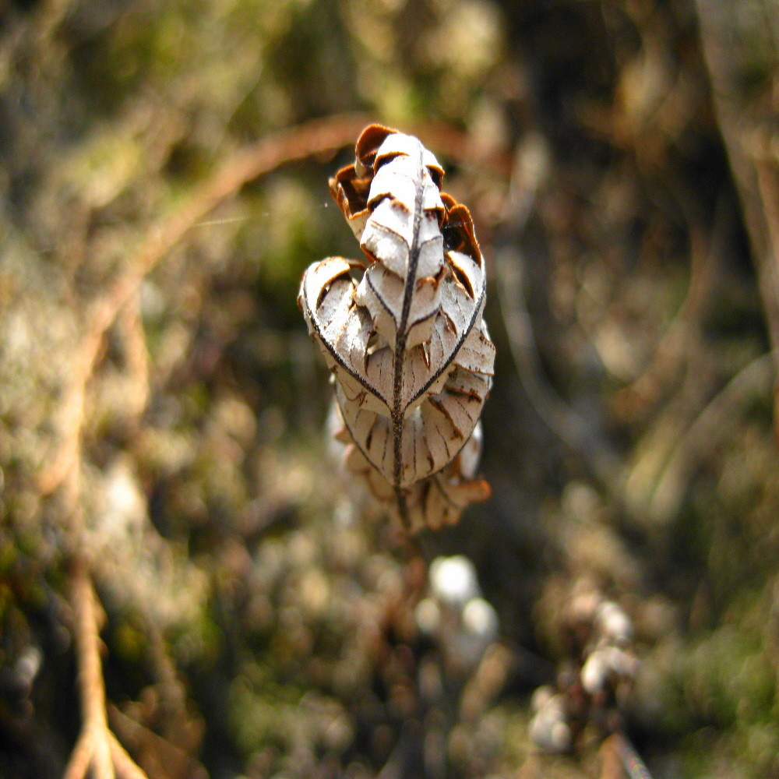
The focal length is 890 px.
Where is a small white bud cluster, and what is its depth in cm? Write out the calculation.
Position in the image: (588, 675)
Endpoints: (552, 752), (616, 604)
Apparent size = √((616 − 552)² + (752 − 604)²) = 161 px
Real size ≈ 2.0 cm
Distance = focal length × real size ÷ apparent size = 890 × 2.0 ÷ 161 = 11.1 cm
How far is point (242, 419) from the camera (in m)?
0.126
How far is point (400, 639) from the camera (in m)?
0.118
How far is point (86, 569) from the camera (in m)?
0.107
